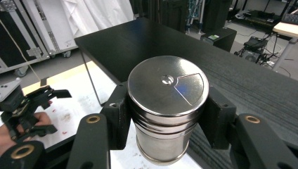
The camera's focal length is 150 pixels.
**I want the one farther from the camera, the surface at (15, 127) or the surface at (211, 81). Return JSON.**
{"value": "surface at (15, 127)"}

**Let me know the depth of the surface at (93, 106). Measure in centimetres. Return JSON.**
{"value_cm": 47.3}

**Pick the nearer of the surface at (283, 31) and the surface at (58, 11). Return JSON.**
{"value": "surface at (283, 31)"}

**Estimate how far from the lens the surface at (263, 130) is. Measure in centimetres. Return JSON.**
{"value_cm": 6.0}

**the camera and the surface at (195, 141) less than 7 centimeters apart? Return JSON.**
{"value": false}

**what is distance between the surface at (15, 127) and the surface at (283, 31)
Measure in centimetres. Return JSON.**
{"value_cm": 133.4}

